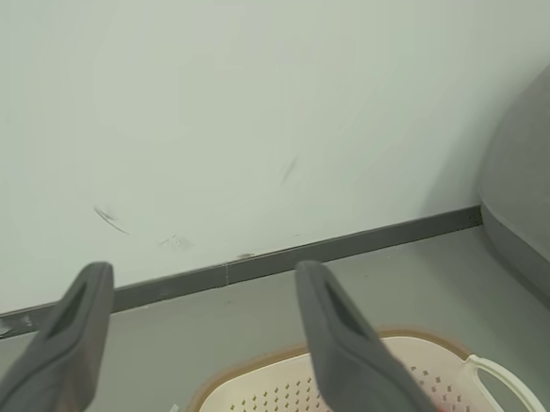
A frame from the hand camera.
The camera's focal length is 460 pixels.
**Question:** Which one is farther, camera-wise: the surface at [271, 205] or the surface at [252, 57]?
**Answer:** The surface at [271, 205] is farther.

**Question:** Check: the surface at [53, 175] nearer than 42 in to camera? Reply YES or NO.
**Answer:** YES

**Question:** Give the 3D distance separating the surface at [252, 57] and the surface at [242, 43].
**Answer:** Around 0.8 in.

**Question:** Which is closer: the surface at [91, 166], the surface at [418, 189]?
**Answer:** The surface at [91, 166] is closest.

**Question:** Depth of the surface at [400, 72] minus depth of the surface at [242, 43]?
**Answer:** The surface at [400, 72] is farther by 3.8 in.

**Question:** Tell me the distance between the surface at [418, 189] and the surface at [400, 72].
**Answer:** Close to 8.5 in.

